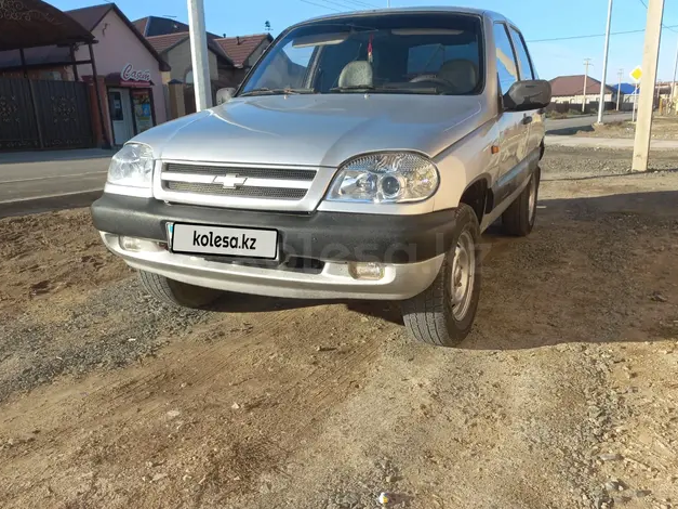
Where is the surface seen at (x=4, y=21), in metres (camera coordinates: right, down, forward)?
(-10.01, -6.99, 17.52)

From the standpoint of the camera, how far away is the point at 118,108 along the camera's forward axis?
23.4 meters

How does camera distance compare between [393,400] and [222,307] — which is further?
[222,307]

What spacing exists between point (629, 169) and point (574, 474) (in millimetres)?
10024

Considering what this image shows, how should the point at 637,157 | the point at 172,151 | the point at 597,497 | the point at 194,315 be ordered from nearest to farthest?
1. the point at 597,497
2. the point at 172,151
3. the point at 194,315
4. the point at 637,157

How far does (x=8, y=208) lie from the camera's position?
6.85 m

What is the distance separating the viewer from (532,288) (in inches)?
153

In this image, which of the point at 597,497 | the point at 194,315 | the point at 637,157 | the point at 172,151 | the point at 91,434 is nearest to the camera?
the point at 597,497

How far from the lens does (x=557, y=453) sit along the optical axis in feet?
6.81

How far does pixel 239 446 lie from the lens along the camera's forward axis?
2.17 meters

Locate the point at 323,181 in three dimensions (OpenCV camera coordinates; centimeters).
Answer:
(-6, -32, 248)

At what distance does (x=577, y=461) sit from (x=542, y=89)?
7.58 feet

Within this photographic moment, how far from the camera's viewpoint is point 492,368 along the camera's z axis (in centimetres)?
276

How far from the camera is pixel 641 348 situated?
2929 millimetres

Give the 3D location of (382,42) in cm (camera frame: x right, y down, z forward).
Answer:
(29, -139, 372)

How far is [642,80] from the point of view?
9761mm

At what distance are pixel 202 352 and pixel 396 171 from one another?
1.41 meters

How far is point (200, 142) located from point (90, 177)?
8.81 m

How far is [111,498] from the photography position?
1.89 meters

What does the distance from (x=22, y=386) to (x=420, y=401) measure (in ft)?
5.97

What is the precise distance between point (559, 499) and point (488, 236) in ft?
12.4

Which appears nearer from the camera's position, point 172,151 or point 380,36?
point 172,151

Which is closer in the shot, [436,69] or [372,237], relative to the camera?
[372,237]
